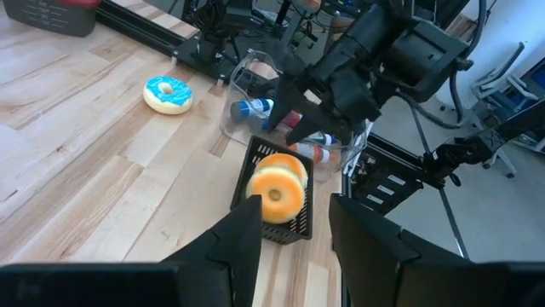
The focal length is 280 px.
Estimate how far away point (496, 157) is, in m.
3.42
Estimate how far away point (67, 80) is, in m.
0.44
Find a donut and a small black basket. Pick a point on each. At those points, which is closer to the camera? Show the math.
Donut: pixel (167, 93), depth ≈ 47.5 cm
Small black basket: pixel (294, 230), depth ≈ 38.5 cm
Compare the depths: 38.5 < 47.5
Answer: small black basket
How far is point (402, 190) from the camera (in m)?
0.69
